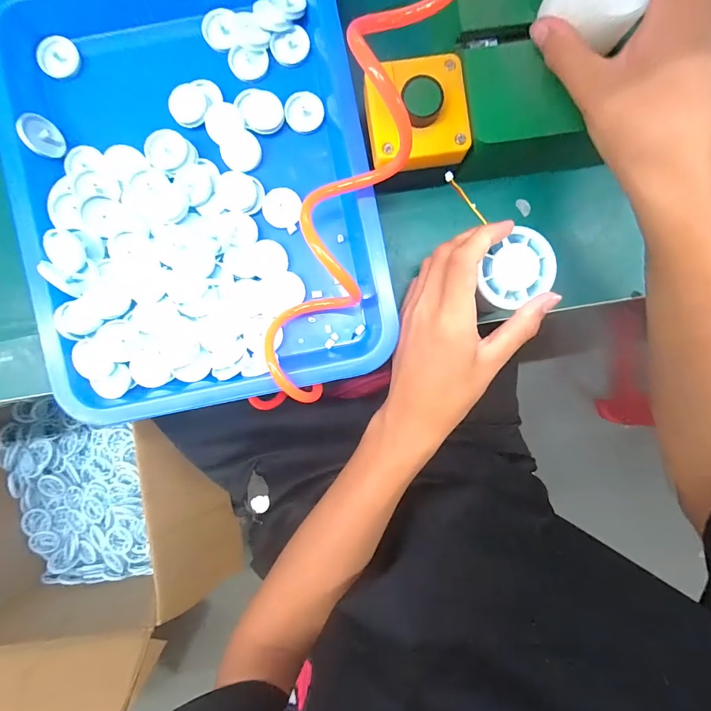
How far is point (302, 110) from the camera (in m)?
0.31
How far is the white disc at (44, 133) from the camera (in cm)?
29.9
